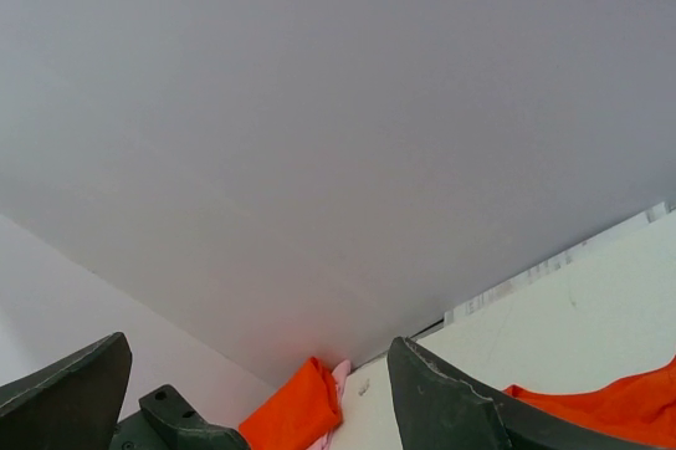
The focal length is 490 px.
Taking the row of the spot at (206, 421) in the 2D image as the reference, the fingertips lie above it.
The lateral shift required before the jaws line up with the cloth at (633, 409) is 11.5in right.
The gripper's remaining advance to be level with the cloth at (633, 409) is 3.7in.
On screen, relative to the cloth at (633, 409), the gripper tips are higher.
